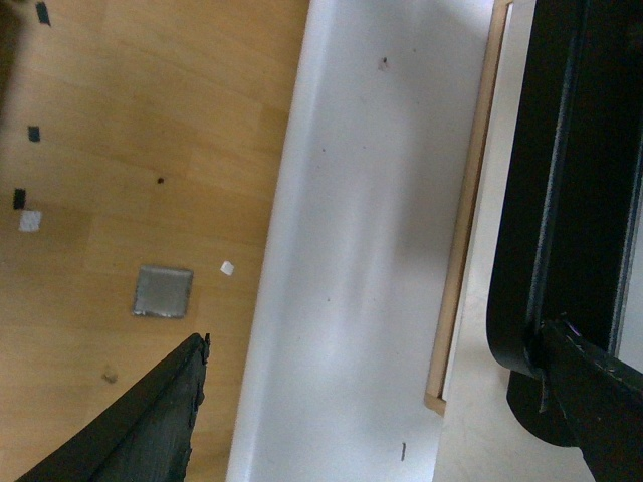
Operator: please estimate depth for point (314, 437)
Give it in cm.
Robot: Roughly 28.4 cm from the viewpoint.
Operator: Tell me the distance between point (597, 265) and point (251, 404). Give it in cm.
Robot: I get 21.8 cm.
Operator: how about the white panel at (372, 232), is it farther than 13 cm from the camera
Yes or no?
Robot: Yes
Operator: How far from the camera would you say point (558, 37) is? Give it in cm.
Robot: Roughly 11.2 cm.
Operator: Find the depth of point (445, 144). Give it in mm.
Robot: Close to 339 mm.
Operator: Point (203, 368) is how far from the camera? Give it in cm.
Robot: 9.8 cm, roughly.
